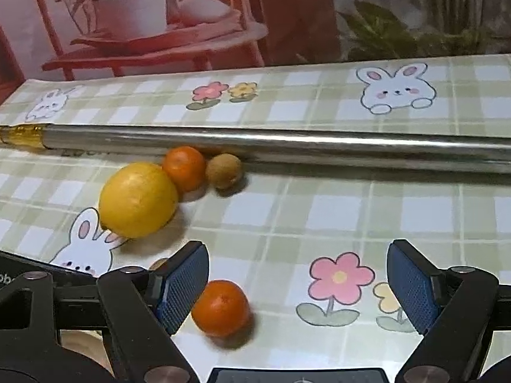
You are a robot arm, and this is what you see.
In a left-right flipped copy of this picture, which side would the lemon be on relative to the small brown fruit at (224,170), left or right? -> right
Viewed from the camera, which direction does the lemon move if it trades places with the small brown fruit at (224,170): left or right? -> right
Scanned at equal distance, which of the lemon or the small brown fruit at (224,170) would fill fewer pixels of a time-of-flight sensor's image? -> the small brown fruit
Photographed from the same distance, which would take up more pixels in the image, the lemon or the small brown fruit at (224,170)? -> the lemon
